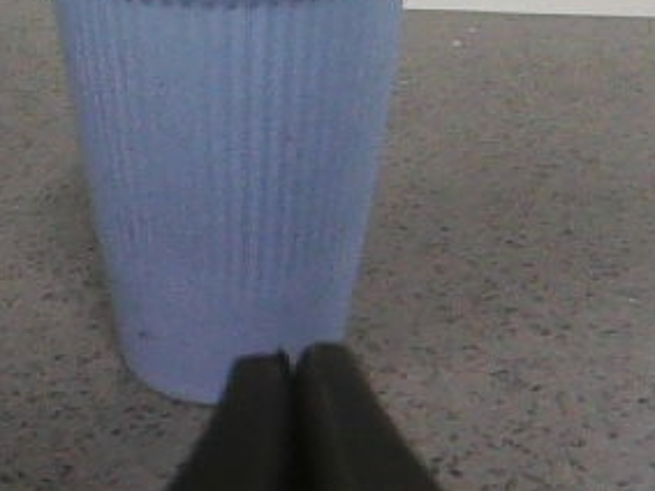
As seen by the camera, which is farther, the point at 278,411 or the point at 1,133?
the point at 1,133

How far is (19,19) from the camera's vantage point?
52.4cm

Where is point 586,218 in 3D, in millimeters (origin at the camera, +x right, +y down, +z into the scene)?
(82, -9, 361)

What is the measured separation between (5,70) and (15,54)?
1.8 centimetres

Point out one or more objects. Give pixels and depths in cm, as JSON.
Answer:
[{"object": "pale blue ribbed cup", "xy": [230, 140], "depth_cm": 22.7}]

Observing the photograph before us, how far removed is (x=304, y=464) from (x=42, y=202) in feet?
0.931

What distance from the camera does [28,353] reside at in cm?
28.7

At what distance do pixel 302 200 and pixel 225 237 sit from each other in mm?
18

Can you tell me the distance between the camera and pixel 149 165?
0.756ft

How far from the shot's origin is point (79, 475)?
0.247m

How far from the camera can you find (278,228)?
0.243m

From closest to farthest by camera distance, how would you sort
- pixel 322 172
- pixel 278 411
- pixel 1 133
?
pixel 278 411 → pixel 322 172 → pixel 1 133

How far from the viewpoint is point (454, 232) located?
0.349 metres

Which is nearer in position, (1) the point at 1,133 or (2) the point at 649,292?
(2) the point at 649,292

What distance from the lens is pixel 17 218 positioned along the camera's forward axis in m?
0.352

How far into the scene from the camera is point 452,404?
27.4 cm

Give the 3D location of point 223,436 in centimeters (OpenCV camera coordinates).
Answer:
(-0.9, 1.6, 9.6)

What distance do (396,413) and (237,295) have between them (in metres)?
0.049
